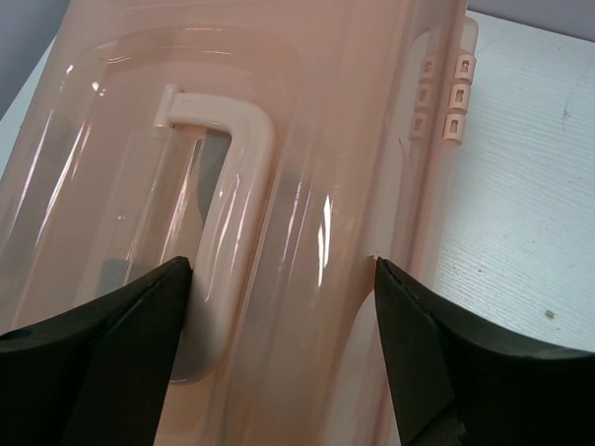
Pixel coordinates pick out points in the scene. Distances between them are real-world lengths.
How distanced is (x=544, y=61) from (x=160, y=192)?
33.5cm

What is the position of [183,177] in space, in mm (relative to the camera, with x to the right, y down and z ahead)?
(-50, -20, 170)

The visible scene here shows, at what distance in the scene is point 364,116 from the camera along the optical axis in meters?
0.170

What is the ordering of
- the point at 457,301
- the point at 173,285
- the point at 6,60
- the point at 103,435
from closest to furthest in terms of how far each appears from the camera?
the point at 103,435, the point at 173,285, the point at 457,301, the point at 6,60

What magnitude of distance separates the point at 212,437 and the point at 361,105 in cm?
14.6

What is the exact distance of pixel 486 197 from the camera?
0.313 m

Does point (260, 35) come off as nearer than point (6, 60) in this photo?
Yes

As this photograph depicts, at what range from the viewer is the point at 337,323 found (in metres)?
0.147

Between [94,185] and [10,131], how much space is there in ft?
1.610

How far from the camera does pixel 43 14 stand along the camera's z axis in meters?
0.580

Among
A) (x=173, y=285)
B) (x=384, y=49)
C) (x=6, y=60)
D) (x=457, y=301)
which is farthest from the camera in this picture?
(x=6, y=60)

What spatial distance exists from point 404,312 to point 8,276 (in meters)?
0.181

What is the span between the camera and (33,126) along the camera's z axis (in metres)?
0.196

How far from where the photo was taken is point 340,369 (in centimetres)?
14.8

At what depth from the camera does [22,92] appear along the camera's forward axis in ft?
1.828

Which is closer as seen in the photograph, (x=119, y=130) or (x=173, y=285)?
(x=173, y=285)

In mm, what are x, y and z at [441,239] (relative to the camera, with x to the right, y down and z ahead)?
(119, 14, 316)

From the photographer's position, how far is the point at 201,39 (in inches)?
7.47

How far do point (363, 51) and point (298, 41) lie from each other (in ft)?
0.102

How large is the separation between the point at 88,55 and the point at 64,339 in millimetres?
181

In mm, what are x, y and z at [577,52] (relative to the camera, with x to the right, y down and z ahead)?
(232, -141, 317)

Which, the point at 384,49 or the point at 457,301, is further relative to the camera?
the point at 457,301

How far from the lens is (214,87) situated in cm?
18.1
